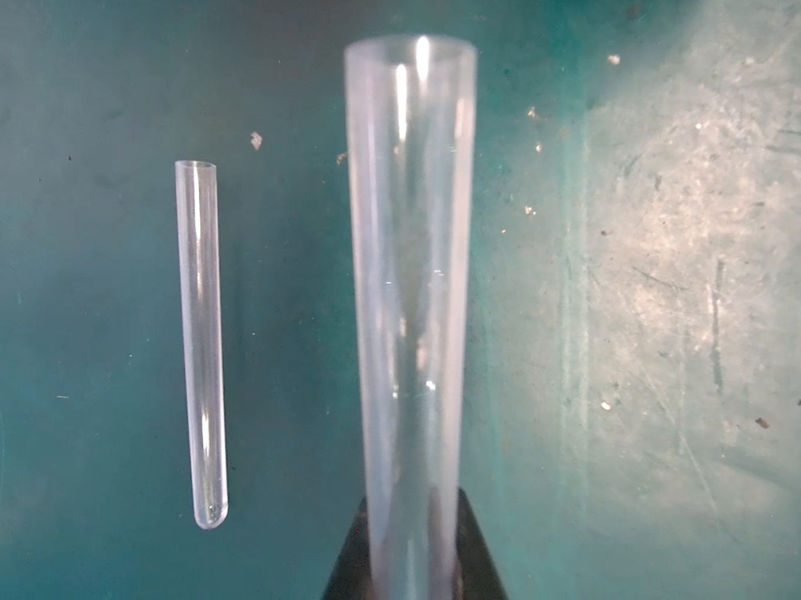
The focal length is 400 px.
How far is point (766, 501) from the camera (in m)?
0.141
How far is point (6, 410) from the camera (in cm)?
20.5
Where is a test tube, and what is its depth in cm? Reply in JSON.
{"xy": [196, 178], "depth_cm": 17.0}
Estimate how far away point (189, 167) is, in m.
0.170
